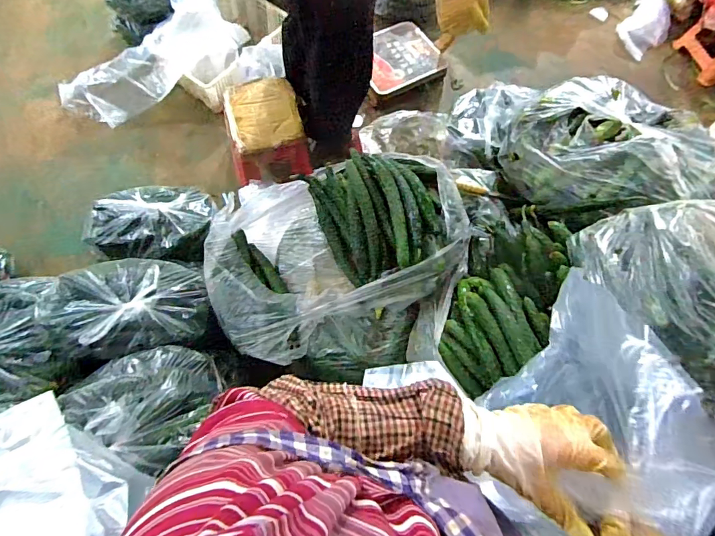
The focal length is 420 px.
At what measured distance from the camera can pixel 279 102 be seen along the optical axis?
1.325 metres

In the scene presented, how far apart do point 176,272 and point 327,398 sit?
77.3cm

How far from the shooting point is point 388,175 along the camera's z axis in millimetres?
966

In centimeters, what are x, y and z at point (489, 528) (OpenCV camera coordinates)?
(9.3, 18.4, 30.0)

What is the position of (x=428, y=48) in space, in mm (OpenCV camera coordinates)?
(276, -860, 1658)

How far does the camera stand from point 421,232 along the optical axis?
0.931 meters

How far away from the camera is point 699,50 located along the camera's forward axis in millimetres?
1678

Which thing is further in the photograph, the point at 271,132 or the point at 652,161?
the point at 271,132

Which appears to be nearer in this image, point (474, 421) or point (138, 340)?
point (474, 421)

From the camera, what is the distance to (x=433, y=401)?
14.14 inches

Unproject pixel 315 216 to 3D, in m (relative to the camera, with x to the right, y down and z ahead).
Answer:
(-0.111, -0.137, 1.107)

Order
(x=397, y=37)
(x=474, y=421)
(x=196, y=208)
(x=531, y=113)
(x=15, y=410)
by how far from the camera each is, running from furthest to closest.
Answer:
(x=397, y=37), (x=196, y=208), (x=531, y=113), (x=15, y=410), (x=474, y=421)

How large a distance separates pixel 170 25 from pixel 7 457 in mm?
1514

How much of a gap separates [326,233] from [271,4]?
115.5cm

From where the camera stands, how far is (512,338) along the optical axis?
0.816m

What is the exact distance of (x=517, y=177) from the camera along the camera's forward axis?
1047mm

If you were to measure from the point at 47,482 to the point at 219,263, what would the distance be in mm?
555

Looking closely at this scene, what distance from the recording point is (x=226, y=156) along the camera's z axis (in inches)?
60.73

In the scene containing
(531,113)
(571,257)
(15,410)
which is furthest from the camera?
(531,113)

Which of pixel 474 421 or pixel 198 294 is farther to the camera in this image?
pixel 198 294

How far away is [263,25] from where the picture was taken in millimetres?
1845

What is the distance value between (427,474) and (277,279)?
83.4 cm

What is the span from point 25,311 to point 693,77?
235.9 centimetres
